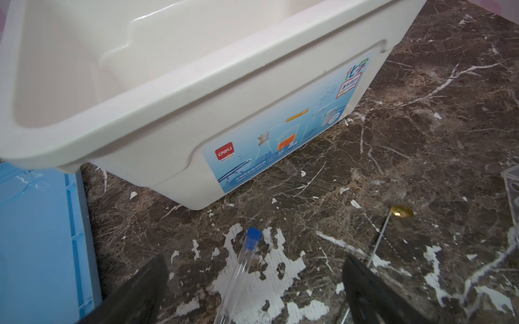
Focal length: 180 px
Which way, right or left in the camera's view, would the blue lid at (49, 279) move if kicked on the side turned away from the test tube at (246, 257)? right
With x set to the blue lid at (49, 279)'s center column, would img[:, x:] contain the test tube at (246, 257)'s center? yes
